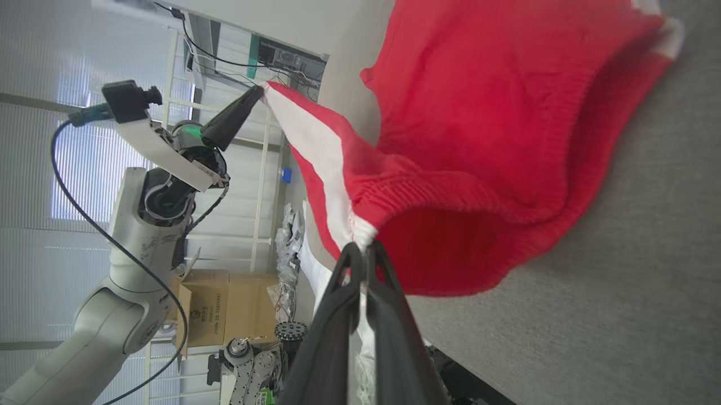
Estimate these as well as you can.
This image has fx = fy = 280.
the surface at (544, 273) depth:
15.8 cm.
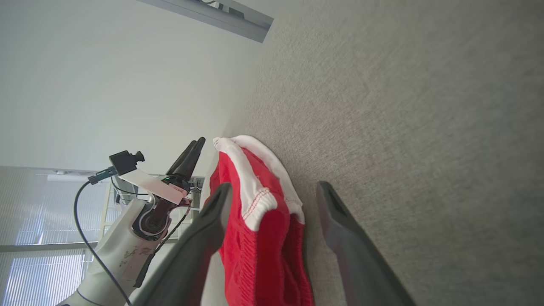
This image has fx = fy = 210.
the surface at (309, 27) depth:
20.8 cm.
